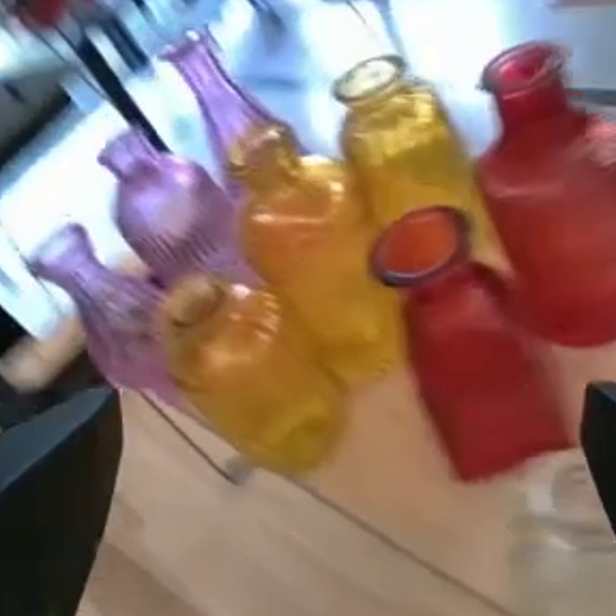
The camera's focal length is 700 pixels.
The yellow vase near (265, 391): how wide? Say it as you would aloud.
Six centimetres.
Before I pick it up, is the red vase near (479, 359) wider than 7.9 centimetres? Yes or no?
No.
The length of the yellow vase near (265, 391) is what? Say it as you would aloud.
Eleven centimetres.
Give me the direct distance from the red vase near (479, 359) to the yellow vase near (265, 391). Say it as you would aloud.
Ten centimetres.
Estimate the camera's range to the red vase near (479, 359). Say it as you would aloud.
Twenty-four centimetres.
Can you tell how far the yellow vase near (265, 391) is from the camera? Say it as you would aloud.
Thirty centimetres.
